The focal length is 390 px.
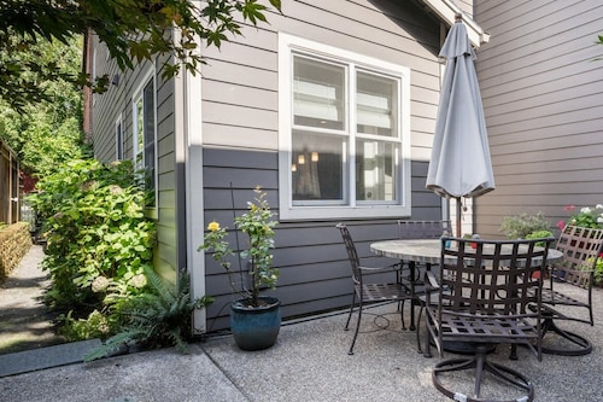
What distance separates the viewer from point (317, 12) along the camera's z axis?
161 inches

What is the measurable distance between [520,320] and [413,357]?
876mm

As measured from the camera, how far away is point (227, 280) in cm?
353

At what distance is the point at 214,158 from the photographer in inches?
138

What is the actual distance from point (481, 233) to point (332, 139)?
4264 mm

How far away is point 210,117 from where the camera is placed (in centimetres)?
350

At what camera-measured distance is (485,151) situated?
3.15 m

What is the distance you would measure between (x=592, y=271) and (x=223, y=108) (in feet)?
11.0

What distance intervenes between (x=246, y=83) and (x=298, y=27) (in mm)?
852

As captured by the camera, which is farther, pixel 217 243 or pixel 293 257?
pixel 293 257

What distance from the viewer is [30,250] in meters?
10.3

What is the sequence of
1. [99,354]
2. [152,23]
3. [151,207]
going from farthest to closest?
[151,207], [99,354], [152,23]

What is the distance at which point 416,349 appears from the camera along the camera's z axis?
3024 millimetres

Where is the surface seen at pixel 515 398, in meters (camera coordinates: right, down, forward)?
(1.26, 1.16, 2.17)

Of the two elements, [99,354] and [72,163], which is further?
[72,163]

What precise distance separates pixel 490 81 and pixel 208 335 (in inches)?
252

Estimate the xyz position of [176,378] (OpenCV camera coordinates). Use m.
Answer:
(-0.84, 1.21, 2.68)

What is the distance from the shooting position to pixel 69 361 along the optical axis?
3.00 meters

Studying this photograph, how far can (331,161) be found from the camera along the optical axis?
14.0 feet

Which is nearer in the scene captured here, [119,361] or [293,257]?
[119,361]

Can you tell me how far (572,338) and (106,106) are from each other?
359 inches

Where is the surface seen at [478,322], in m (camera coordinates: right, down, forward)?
(1.09, 0.75, 2.32)

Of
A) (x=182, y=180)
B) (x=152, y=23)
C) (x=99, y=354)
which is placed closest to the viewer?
(x=152, y=23)
